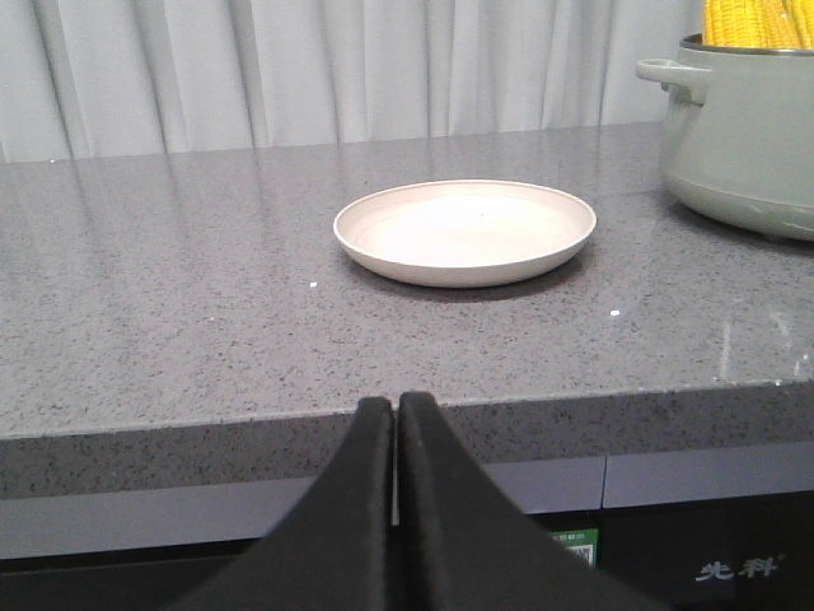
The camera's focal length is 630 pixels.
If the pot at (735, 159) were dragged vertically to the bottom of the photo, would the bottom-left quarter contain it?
no

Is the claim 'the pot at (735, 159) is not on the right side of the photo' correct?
no

